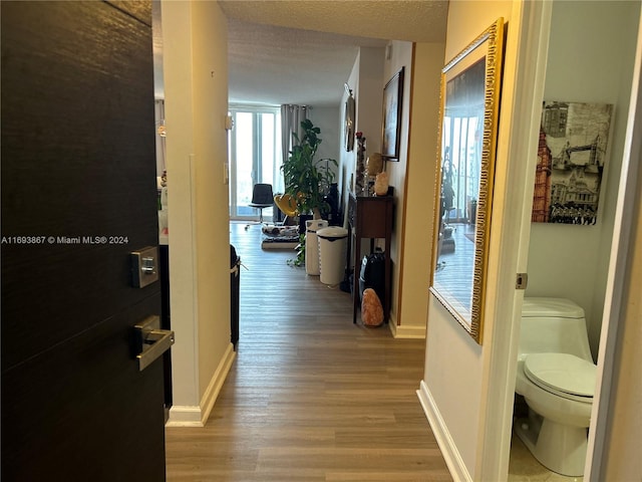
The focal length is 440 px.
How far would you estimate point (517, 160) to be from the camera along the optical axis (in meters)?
1.44

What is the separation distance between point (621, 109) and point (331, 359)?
2.19 meters

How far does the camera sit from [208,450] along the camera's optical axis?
2016 mm

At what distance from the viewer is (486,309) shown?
5.22ft

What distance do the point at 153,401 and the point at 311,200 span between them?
508 centimetres

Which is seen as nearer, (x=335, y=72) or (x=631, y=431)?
(x=631, y=431)

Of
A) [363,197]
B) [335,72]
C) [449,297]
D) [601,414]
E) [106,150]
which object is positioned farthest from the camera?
[335,72]

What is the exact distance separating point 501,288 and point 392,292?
222cm

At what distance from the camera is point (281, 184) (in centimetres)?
976

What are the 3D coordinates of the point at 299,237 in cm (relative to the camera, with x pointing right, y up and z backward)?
(-33, 5, -678)

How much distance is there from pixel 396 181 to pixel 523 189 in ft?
7.22

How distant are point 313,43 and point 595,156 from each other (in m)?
2.80

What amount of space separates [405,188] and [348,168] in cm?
238

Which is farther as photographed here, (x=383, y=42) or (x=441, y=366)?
(x=383, y=42)

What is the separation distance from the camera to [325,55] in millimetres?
4625

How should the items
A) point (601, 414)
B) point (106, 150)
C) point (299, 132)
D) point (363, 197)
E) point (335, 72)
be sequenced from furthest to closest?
1. point (299, 132)
2. point (335, 72)
3. point (363, 197)
4. point (601, 414)
5. point (106, 150)

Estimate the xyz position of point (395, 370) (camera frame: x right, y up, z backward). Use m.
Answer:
(0.49, -0.84, -2.88)

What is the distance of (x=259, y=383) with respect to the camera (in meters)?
2.65

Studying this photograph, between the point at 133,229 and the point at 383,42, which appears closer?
the point at 133,229

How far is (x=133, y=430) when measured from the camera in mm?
1014

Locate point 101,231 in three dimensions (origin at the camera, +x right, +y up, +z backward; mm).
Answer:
(-423, 18, -850)

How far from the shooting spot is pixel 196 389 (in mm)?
2199

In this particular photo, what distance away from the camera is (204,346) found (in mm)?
2277
